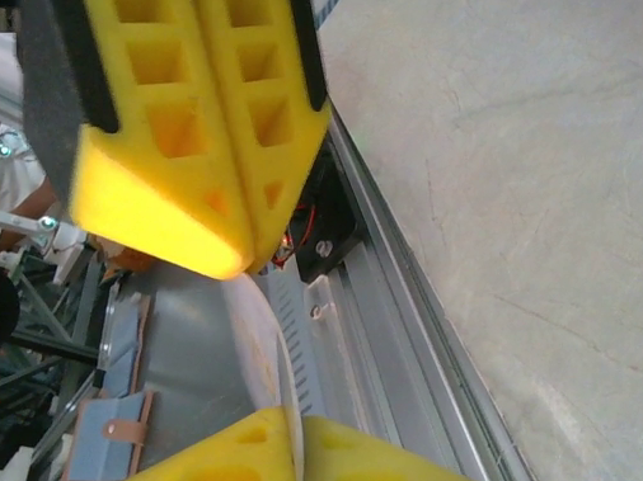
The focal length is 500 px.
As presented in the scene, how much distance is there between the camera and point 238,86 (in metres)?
0.096

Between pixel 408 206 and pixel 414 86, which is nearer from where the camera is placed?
pixel 408 206

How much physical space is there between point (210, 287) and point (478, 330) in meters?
0.364

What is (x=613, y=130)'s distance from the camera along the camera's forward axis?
0.250 meters

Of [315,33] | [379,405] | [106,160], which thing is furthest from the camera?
[379,405]

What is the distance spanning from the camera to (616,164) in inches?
9.53

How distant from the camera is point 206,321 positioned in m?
0.537

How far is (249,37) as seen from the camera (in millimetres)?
97

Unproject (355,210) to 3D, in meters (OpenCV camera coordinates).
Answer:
(0.025, -0.023, 0.381)

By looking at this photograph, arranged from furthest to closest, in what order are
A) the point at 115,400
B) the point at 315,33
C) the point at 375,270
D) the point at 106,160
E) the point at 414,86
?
the point at 115,400 > the point at 414,86 > the point at 375,270 > the point at 315,33 > the point at 106,160

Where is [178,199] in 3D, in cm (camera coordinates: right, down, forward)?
(-2.5, -0.7, 8.7)

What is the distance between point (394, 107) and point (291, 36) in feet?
1.048

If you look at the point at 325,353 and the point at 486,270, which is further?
the point at 325,353

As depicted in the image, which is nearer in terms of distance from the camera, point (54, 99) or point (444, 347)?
point (54, 99)

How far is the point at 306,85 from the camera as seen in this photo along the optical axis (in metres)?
0.107

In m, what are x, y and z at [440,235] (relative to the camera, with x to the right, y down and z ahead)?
(0.073, -0.003, 0.312)

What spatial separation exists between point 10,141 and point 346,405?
2.845 ft

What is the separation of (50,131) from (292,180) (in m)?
0.048

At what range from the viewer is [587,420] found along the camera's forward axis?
20.6 centimetres

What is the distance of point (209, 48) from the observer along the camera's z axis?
3.71 inches

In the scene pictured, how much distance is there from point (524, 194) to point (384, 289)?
0.105m

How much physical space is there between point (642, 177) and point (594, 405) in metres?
0.103

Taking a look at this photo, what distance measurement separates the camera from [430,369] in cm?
27.8
